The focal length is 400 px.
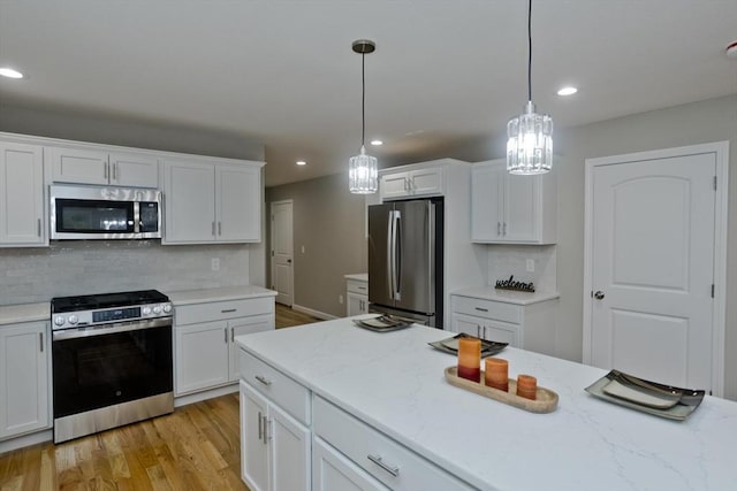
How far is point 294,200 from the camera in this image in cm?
727

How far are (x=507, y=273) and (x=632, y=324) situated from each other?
1.16 m

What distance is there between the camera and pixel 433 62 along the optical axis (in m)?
2.27

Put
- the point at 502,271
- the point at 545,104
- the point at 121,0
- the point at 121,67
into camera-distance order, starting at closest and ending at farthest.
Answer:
the point at 121,0, the point at 121,67, the point at 545,104, the point at 502,271

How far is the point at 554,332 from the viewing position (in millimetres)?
3721

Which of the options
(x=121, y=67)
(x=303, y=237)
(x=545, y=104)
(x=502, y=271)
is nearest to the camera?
(x=121, y=67)

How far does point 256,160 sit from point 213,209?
850 mm

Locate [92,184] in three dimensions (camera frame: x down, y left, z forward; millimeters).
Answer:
(-466, 2108, 3076)

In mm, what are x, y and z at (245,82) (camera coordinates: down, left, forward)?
(-1032, 774, 2539)

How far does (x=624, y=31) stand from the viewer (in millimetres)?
1904

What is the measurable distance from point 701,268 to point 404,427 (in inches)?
116

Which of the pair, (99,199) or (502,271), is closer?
(99,199)

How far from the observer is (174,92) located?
271 centimetres

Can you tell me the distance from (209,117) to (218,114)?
15 centimetres

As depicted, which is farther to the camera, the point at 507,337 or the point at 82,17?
the point at 507,337

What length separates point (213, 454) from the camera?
2.63 m

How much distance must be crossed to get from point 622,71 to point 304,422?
2.59 meters

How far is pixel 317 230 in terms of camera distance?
6.67 metres

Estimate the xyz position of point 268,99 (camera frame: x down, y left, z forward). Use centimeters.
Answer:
(-104, 71, 287)

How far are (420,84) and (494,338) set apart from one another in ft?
7.21

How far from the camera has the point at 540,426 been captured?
1.17 m

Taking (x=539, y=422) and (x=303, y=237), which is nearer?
(x=539, y=422)

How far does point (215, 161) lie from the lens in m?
3.67
